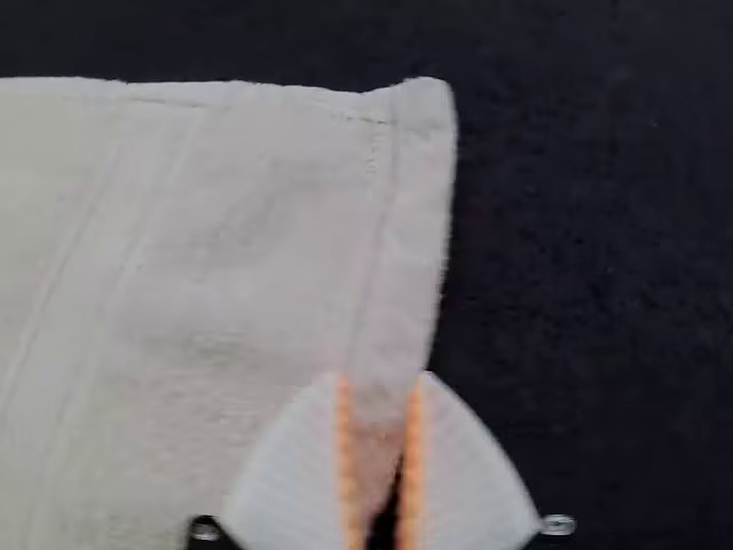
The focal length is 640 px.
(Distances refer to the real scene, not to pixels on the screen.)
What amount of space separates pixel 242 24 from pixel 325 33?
1.21 inches

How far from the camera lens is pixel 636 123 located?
0.485 feet

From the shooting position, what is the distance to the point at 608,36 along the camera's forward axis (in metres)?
0.165

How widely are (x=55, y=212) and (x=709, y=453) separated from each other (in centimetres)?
17.3

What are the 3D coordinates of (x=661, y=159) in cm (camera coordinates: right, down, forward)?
(7.2, -3.3, 14.2)

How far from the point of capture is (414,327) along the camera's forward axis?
12.9cm

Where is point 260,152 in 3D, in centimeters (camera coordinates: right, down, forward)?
(-2.9, -3.4, 15.3)

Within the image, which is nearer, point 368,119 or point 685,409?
point 685,409

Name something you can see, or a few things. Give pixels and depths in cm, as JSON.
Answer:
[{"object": "towel", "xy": [265, 229], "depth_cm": 14.3}]

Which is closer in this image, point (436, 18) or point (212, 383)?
point (212, 383)

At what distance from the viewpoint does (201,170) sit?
153 millimetres

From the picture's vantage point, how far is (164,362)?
13.1 centimetres

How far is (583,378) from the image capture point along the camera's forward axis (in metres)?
0.119

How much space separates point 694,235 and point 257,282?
0.102 metres

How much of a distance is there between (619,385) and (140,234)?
0.116 m

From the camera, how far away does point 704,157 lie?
141 mm

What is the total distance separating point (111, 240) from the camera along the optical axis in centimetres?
14.7
